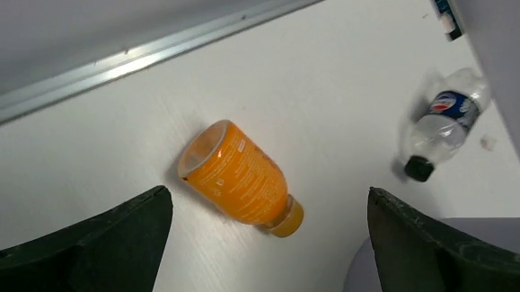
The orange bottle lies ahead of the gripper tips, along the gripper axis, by 3 inches.
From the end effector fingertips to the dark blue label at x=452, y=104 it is 13 inches.
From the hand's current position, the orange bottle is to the left.
